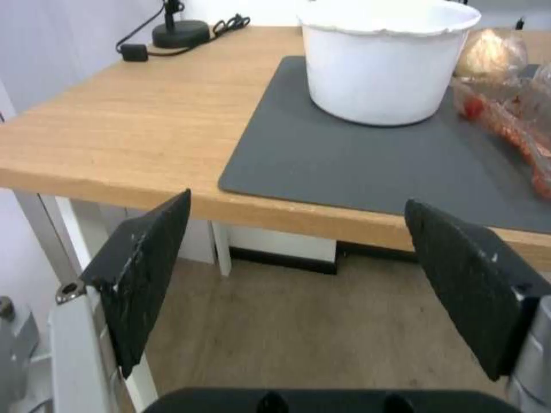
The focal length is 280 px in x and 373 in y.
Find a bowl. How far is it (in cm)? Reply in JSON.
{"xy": [385, 69], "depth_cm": 31.2}
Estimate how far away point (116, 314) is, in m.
0.08
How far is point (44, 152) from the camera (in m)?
0.35
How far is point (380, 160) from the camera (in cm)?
30.7
